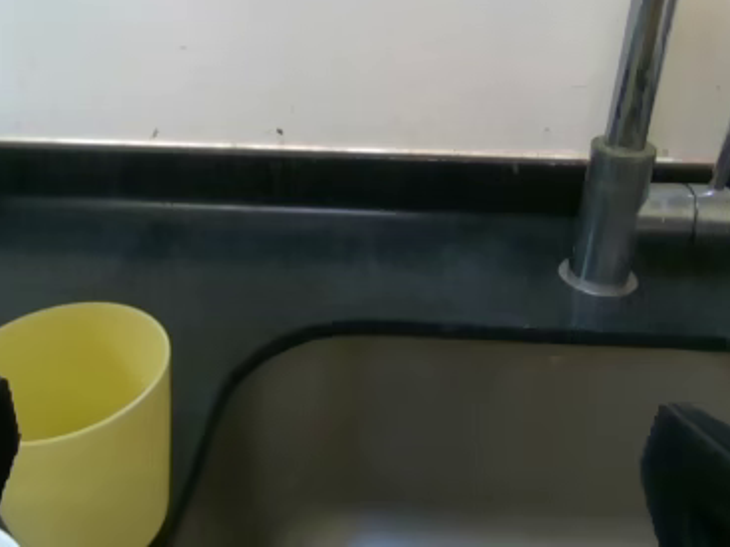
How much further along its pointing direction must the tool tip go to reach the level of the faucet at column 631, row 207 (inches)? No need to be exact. The faucet at column 631, row 207 is 11 inches ahead.
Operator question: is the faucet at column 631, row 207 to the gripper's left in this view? No
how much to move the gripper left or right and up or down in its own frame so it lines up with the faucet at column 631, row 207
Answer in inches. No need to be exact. You'd move 7 inches right and 5 inches down.
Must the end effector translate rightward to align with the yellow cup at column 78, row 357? No
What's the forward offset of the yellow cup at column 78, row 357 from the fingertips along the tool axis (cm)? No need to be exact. Around 13 centimeters forward.
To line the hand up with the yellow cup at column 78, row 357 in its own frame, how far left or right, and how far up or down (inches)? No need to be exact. Go 4 inches left and 4 inches down.
